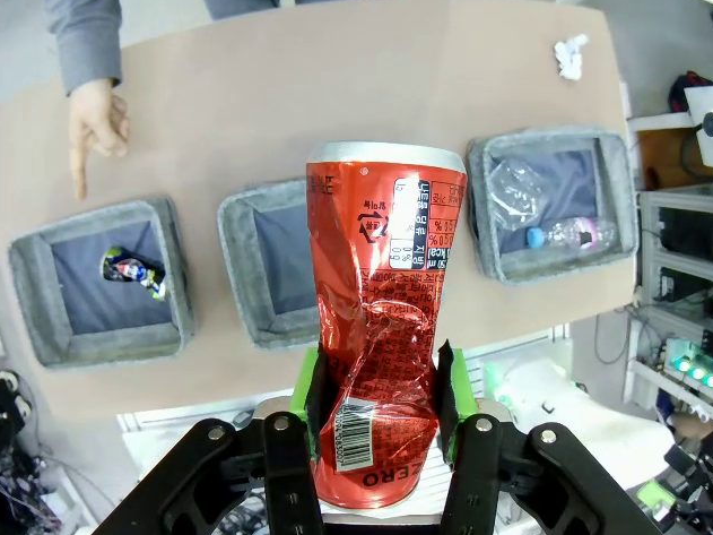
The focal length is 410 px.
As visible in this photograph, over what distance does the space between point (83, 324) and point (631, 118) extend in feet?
7.128

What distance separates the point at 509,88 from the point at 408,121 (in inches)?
7.35

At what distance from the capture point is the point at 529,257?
0.647 meters

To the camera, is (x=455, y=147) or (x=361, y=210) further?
(x=455, y=147)

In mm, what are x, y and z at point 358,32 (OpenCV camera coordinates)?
(2, -358, 556)

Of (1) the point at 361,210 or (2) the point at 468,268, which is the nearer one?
(1) the point at 361,210

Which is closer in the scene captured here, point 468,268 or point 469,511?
point 469,511

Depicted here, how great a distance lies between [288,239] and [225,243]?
0.111 meters

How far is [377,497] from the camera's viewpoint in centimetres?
13.7

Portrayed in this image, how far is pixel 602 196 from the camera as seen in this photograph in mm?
639

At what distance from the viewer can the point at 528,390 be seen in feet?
2.577

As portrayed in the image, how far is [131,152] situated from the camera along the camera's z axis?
549mm

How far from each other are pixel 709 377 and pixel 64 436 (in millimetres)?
3401

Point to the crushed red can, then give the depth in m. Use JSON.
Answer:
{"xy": [387, 321], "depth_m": 0.119}

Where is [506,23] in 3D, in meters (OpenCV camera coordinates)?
(0.252, -0.413, 0.577)

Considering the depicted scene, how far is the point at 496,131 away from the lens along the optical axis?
0.614 meters

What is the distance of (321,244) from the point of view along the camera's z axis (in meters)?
0.125

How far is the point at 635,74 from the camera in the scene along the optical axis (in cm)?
154.7
